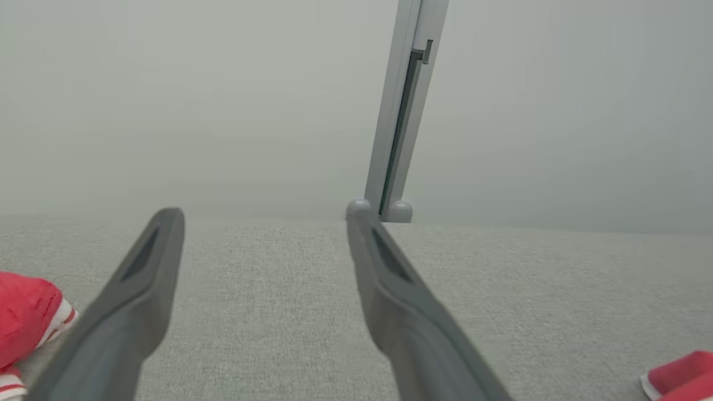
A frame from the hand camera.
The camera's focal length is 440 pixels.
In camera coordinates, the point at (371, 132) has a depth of 0.69 metres.
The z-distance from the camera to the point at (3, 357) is 0.19 metres.
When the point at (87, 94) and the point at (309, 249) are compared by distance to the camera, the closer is the point at (309, 249).
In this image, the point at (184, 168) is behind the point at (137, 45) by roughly 0.10 metres.
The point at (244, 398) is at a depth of 0.23 metres.
